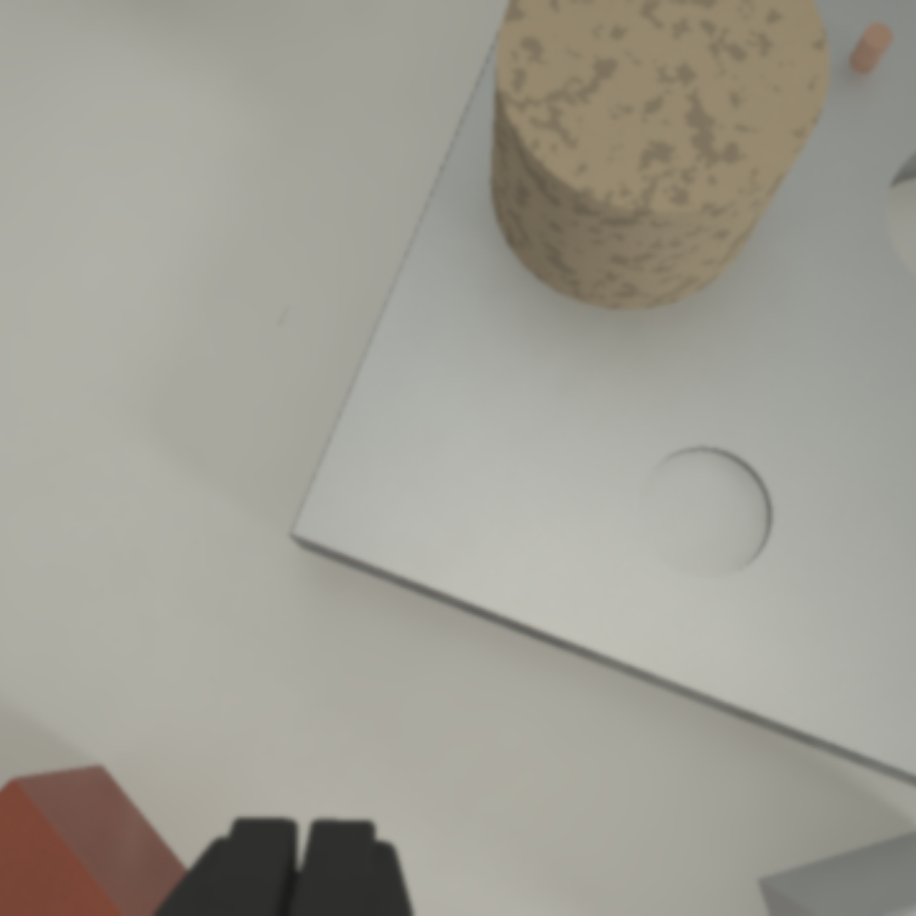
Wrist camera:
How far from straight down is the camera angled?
12 deg
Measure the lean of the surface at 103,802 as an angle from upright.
0 deg
